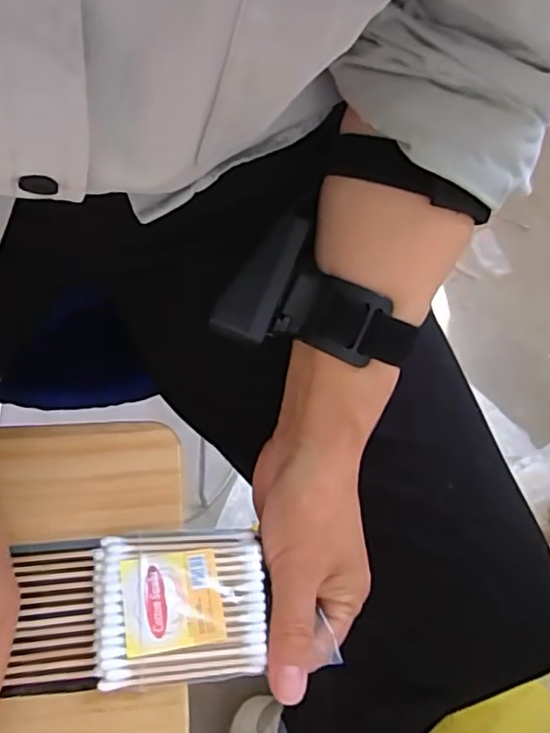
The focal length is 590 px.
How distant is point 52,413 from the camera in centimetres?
40.9

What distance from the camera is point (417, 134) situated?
0.847 ft

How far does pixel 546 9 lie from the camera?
0.22 meters

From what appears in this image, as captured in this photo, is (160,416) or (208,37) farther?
(160,416)

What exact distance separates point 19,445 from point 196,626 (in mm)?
121

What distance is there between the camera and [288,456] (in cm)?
28.9

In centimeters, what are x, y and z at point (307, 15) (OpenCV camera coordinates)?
(0.8, -9.1, 15.1)

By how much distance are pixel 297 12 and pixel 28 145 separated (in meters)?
0.09

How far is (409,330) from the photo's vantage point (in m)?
0.29

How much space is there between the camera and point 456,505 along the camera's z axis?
35.1 cm

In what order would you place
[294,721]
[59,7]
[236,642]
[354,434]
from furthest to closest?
1. [294,721]
2. [354,434]
3. [236,642]
4. [59,7]

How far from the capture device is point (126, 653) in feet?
0.81

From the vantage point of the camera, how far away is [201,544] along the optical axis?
0.908 feet

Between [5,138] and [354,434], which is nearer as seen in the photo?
[5,138]

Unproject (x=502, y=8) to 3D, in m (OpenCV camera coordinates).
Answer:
(0.083, -0.131, 0.217)

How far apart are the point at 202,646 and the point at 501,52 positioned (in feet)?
0.92

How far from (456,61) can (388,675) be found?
361 millimetres

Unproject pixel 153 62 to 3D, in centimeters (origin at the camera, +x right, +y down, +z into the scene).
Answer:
(-3.5, -8.8, 16.7)

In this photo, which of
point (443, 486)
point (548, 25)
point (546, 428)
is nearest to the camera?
point (548, 25)

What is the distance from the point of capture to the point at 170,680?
0.25 m

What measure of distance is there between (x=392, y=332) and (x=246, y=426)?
0.449ft

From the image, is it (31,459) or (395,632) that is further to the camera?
(395,632)

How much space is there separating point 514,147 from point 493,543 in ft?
0.72
